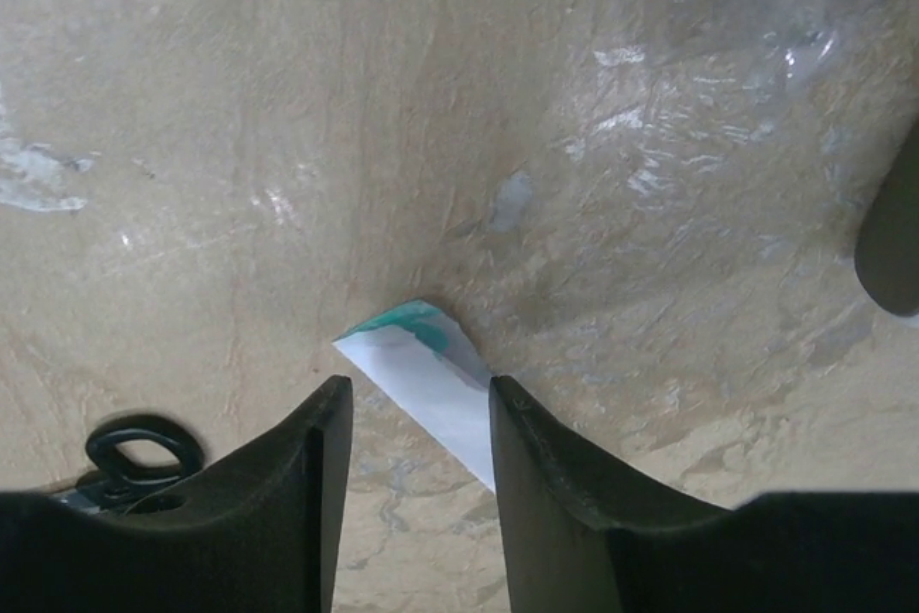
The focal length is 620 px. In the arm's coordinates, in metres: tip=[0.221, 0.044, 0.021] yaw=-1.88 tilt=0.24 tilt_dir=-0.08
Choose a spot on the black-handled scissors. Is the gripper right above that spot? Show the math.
Black-handled scissors: at (122, 482)
Where the gripper would land: (422, 360)
Gap right in the picture ≈ -0.097 m
Gap up in the picture ≈ -0.056 m
Picture right, in the arm's axes = (cos(yaw), sin(yaw)) = (cos(-1.88), sin(-1.88)) = (-0.304, -0.953)
Picture up, in the arm's axes = (-sin(yaw), cos(yaw)) = (0.953, -0.304)
Move = gap right × picture right + gap up × picture up = -0.097 × (-0.304, -0.953) + (-0.056) × (0.953, -0.304) = (-0.024, 0.109) m
Goal = tip + move = (0.221, 0.044) + (-0.024, 0.109) = (0.197, 0.153) m
Length of the move = √((-0.024)² + 0.109²) = 0.112 m
Lined up (within 0.02 m)? 0.112 ≥ 0.02, so no
